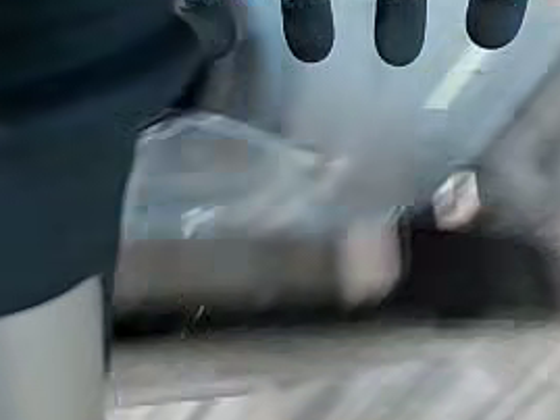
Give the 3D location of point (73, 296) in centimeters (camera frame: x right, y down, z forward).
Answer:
(-2.6, 1.1, 8.7)

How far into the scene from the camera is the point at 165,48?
2.77 inches

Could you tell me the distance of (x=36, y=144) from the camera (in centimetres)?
6.6

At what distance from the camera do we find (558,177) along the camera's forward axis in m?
0.620

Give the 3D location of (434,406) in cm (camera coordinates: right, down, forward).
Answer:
(16.3, 20.8, 68.2)

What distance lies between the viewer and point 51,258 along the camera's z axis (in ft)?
0.261

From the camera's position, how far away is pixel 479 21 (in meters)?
0.161

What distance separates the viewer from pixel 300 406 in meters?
0.793

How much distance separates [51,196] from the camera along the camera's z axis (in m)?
0.073

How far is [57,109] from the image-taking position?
0.064m

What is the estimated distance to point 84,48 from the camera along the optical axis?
62 millimetres

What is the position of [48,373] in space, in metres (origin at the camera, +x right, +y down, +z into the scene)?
(-0.031, 0.022, 0.094)
